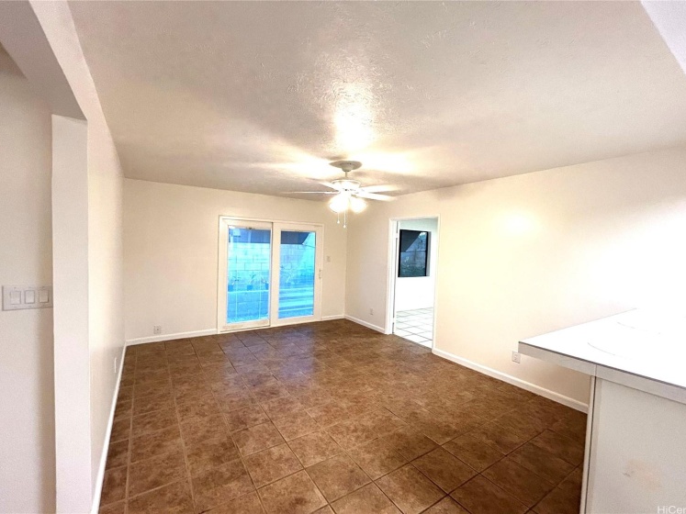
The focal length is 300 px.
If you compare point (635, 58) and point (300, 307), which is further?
point (300, 307)

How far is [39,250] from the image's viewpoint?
1444 millimetres

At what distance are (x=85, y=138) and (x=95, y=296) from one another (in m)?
0.84

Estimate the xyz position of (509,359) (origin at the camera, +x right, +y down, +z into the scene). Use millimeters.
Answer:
(1866, 1144, 3303)

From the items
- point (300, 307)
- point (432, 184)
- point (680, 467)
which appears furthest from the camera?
point (300, 307)

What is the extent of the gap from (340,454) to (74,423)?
156 centimetres

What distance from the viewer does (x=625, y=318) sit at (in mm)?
2096

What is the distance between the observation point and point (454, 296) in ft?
12.9

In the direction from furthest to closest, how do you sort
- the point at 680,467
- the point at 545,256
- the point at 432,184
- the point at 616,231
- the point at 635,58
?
the point at 432,184
the point at 545,256
the point at 616,231
the point at 635,58
the point at 680,467

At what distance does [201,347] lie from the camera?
4.22 meters

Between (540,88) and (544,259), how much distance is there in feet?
6.70

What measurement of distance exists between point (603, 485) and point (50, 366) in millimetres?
2540

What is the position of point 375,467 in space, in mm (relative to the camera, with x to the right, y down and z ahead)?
(221, 1425, 2016)

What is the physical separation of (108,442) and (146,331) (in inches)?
93.1

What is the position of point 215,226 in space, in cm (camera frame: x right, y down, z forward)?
(-199, -48, 472)

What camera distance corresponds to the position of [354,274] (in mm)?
5837

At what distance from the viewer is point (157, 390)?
300 centimetres

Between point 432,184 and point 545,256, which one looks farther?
point 432,184

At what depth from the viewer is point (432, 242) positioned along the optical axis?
24.5 feet

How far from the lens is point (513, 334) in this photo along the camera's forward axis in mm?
3271

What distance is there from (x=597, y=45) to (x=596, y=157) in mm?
1818

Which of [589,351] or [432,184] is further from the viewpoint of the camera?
[432,184]

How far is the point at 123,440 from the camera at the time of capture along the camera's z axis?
2.27m
